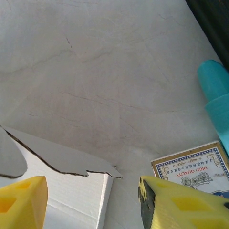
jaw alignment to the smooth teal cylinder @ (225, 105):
4.2 in to the right / 0.6 in up
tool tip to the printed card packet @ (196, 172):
4.4 in
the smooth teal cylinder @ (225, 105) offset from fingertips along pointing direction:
2.7 in
